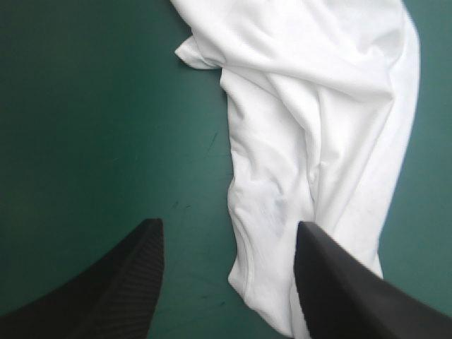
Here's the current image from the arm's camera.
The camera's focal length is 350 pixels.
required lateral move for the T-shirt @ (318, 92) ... Right
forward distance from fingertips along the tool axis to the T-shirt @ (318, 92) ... 263 millimetres
